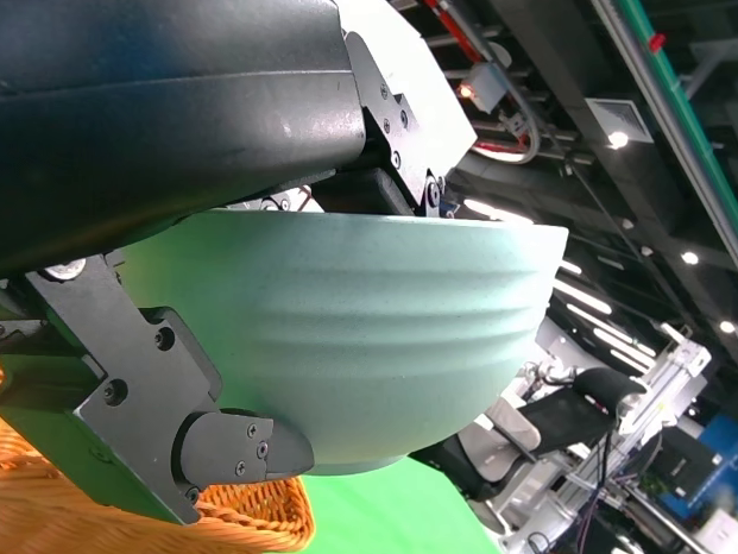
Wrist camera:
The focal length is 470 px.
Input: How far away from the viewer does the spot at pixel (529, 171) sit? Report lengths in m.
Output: Estimated at 5.811 metres.
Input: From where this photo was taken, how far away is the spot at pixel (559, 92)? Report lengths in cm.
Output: 413.9 centimetres, roughly.
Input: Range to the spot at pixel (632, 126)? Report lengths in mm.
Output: Maybe 3808 millimetres.
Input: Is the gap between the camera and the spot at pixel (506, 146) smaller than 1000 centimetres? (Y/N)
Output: Y
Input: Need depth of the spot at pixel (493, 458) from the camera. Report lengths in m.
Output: About 1.797 metres.
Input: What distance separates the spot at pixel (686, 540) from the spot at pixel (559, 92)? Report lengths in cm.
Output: 351.9 centimetres or so.
